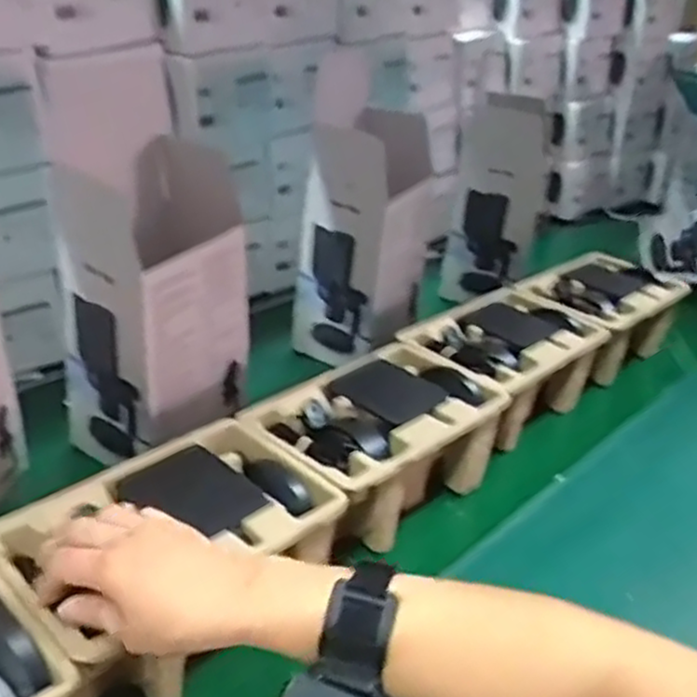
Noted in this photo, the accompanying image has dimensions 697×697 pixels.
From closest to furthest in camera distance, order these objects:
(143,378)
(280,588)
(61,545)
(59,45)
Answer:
(280,588) → (61,545) → (143,378) → (59,45)

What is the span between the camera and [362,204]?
0.843 metres

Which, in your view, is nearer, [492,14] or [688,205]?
[492,14]

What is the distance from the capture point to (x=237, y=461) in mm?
601

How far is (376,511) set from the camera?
63.6 centimetres

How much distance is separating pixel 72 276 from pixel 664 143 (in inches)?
61.89

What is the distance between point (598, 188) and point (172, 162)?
1133mm

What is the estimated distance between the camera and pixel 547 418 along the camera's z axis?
90.8cm

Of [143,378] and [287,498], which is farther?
[143,378]

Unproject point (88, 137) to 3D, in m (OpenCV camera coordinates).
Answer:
(-0.282, -0.230, 0.812)

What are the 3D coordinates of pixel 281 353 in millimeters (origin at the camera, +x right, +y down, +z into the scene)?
(-89, 7, 997)

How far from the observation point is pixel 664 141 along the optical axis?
1.798 m

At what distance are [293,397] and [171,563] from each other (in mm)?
297

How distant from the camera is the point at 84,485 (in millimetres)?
565

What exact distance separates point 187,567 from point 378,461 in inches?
8.90

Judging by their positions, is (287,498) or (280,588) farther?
(287,498)

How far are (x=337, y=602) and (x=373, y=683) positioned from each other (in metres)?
0.043

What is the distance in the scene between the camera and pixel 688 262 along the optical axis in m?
1.231

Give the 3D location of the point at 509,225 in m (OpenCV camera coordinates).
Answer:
(0.234, -0.180, 1.088)

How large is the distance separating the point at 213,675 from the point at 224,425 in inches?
7.92

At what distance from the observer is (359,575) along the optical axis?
1.351 feet

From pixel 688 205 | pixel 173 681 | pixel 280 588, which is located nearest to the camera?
pixel 280 588

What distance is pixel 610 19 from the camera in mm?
1547
